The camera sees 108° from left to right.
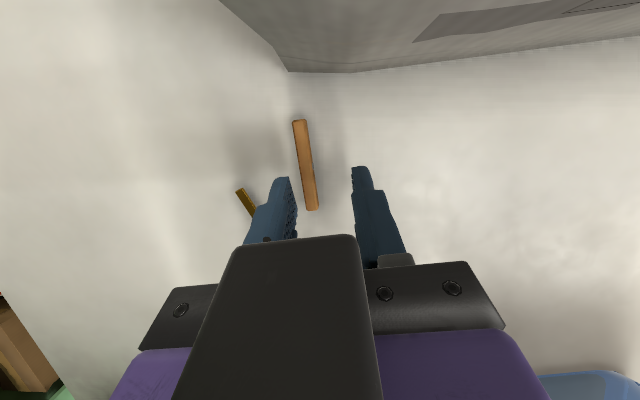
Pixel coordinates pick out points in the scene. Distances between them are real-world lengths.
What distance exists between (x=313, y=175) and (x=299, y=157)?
1.8 centimetres

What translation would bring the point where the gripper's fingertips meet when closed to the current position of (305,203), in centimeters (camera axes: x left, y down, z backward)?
(1.4, 1.0, -3.4)

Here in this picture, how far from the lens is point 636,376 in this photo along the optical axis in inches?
9.39

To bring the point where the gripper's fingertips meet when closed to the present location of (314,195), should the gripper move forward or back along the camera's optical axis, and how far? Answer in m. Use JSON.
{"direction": "forward", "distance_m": 0.030}

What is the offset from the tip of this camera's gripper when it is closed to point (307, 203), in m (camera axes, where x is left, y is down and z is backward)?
(0.012, 0.010, -0.033)

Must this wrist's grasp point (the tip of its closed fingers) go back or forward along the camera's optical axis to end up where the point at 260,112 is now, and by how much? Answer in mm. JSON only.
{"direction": "forward", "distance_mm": 23}

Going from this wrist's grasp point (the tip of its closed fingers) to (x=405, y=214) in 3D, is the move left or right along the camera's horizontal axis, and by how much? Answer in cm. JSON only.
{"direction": "right", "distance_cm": 7.1}

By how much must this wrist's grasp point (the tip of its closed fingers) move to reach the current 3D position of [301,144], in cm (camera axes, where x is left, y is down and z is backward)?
(1.6, -3.4, -1.7)

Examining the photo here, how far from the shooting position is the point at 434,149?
0.180 meters

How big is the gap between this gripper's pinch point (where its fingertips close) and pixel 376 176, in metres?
0.056

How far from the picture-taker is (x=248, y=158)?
0.639 feet

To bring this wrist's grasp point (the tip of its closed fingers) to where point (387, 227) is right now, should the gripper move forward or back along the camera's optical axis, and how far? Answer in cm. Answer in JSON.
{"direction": "back", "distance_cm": 5.9}

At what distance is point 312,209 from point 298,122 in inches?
2.68

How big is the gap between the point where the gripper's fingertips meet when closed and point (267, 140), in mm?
67

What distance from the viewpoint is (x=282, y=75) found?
17.1cm

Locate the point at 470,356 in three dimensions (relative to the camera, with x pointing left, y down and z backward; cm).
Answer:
(-3.2, 3.3, -5.0)

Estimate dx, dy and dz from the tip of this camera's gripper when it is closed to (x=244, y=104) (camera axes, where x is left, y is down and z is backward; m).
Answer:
(0.060, -0.066, -0.022)

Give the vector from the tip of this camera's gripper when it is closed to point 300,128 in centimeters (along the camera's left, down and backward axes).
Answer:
(1.6, -4.5, -1.3)

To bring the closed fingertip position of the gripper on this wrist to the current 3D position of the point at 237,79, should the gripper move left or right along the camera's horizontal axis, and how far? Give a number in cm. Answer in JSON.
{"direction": "left", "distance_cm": 6.3}
